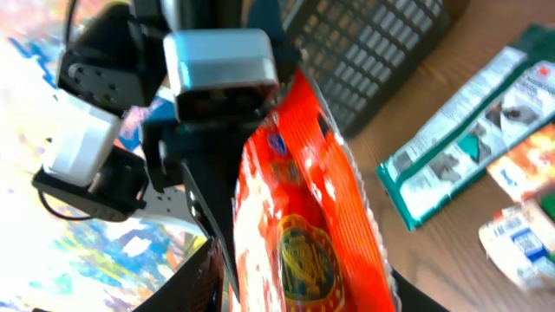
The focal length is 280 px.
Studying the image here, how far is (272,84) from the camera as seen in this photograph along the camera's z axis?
11.5 cm

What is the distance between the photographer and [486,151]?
0.350 m

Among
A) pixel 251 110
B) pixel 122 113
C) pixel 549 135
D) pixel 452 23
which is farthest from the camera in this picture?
pixel 452 23

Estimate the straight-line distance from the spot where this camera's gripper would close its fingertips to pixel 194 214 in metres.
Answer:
0.099

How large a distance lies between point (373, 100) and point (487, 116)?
0.756 ft

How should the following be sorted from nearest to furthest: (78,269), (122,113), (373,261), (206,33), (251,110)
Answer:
(373,261)
(206,33)
(251,110)
(122,113)
(78,269)

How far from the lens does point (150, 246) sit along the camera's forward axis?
134.1cm

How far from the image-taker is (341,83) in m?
0.533

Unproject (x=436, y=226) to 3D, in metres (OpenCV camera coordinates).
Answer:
(0.222, 0.099, 0.383)

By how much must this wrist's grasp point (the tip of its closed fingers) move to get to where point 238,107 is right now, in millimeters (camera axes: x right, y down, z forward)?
(-17, -57, 38)

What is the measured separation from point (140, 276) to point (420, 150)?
1.511 m

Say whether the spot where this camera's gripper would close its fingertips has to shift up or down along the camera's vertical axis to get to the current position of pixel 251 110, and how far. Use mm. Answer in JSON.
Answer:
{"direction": "up", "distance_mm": 57}

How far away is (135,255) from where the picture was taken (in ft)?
4.461

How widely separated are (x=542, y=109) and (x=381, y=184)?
0.794 feet

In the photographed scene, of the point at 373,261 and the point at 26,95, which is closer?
the point at 373,261

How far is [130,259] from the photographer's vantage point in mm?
1374

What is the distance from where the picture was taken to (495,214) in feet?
1.071

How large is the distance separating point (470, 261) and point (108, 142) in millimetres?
435

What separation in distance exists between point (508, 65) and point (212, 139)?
42.2 cm

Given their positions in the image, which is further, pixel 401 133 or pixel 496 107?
pixel 401 133

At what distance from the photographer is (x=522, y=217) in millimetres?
249

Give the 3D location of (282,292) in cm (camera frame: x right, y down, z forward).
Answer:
(0.2, 3.3, 6.6)

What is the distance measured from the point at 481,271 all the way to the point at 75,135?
46.5cm

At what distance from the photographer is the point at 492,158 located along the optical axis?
34.4 centimetres

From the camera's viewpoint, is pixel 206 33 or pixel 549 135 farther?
pixel 549 135

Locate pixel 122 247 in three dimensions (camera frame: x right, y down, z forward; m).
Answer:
(-0.721, 0.441, 1.324)

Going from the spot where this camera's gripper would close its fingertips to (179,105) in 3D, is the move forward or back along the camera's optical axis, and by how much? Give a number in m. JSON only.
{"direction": "forward", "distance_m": 0.022}
